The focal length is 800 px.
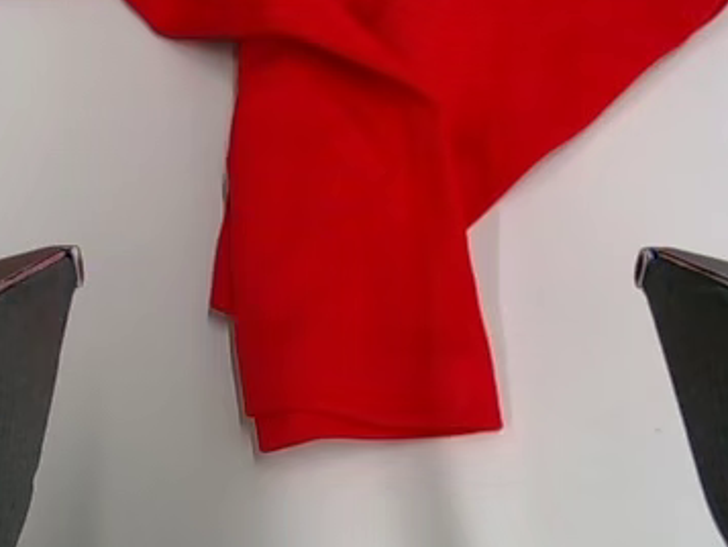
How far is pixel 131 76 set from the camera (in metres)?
0.248

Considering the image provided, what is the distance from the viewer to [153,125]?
0.236 metres

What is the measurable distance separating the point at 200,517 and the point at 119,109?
0.128 metres

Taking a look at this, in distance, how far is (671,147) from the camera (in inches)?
8.73

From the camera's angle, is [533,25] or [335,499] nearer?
[335,499]

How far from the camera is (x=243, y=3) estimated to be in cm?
24.2

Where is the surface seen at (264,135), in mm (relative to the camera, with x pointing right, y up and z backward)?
(-28, 39, -224)

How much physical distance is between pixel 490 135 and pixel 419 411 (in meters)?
0.085

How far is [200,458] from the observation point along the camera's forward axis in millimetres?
183

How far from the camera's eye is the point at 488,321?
19.6 cm

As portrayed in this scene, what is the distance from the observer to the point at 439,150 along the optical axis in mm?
221

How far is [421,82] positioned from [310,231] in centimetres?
5.8

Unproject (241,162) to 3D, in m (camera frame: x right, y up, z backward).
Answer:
(-0.034, 0.031, -0.220)

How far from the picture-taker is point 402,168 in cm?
21.9

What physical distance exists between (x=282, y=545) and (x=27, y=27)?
0.641 feet

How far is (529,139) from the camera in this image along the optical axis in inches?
8.87

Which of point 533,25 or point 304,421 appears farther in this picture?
point 533,25

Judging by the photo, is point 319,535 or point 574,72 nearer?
point 319,535

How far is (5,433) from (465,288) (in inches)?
5.44

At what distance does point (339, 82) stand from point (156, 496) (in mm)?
125

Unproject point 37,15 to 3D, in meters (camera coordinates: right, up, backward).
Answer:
(-0.114, 0.090, -0.266)
